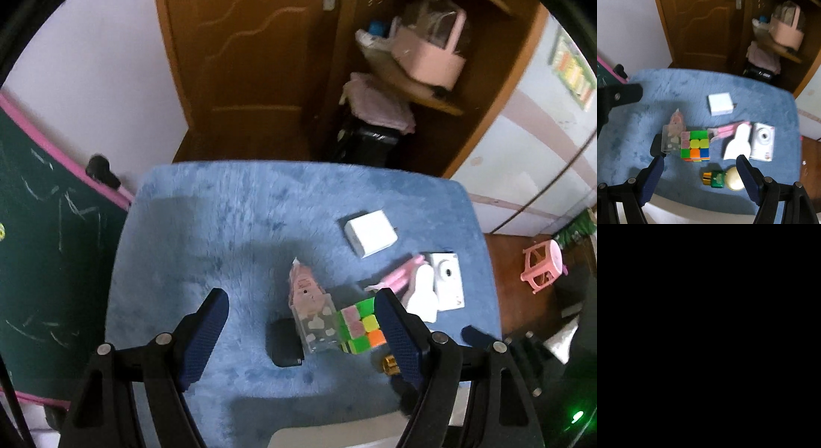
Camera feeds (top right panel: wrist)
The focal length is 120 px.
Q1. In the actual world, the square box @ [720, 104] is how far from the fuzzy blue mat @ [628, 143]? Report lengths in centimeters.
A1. Roughly 27.9 cm.

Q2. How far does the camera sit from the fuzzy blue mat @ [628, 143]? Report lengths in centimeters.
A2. Roughly 26.0 cm.

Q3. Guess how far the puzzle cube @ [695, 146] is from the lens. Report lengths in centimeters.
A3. Roughly 20.7 cm.

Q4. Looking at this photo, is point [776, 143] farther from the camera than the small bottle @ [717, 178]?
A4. Yes.

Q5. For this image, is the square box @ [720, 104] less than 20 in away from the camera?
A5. Yes.

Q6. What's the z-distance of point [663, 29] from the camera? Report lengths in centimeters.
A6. Roughly 97.0 cm.

